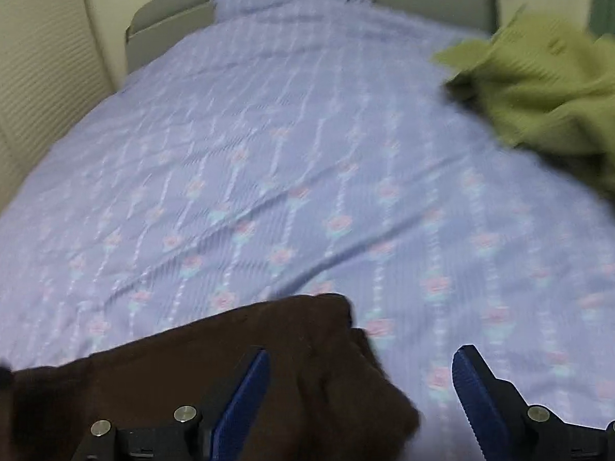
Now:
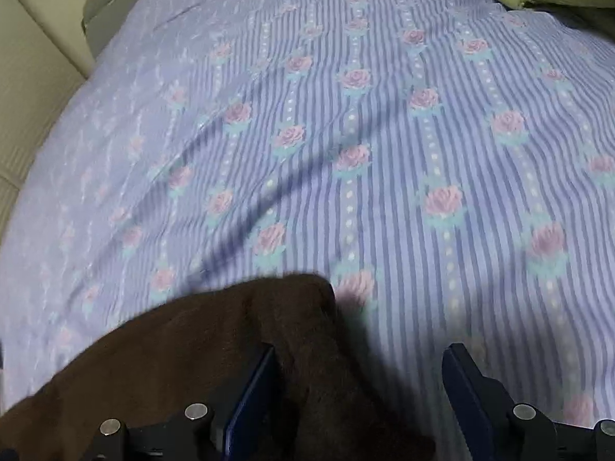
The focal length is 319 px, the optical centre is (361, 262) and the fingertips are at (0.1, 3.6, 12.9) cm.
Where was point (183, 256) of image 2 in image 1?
[246, 288]
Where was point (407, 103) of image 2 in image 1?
[422, 217]
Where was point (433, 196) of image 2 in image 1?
[433, 281]
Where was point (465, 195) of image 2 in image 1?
[454, 283]
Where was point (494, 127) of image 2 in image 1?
[478, 242]
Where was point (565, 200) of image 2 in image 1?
[514, 292]
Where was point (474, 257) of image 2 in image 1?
[454, 319]
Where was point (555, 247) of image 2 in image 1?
[504, 320]
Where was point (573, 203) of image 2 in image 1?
[518, 295]
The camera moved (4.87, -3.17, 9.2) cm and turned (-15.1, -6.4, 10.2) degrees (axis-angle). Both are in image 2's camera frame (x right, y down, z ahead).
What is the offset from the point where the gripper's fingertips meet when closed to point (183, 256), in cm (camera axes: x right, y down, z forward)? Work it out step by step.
In image 1: (246, 288)
Lens distortion: too large to triangulate
Estimated depth ~ 19.7 cm
Right of the camera ~ -12.3 cm
Down from the camera ~ -0.5 cm
Offset = (right, down, depth) - fingertips = (-12.3, -0.5, 19.7) - (0.1, 3.6, 12.9) = (-12.4, -4.1, 6.8) cm
Between the fingers? no
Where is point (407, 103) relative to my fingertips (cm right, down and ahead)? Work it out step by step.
In image 1: (422, 217)
Lens distortion: too large to triangulate
Estimated depth ~ 19.3 cm
Right of the camera ~ 3.1 cm
Down from the camera ~ -10.7 cm
Offset = (right, down, depth) - fingertips = (3.1, -10.7, 19.3) - (0.1, 3.6, 12.9) = (3.0, -14.3, 6.4) cm
Between the fingers? no
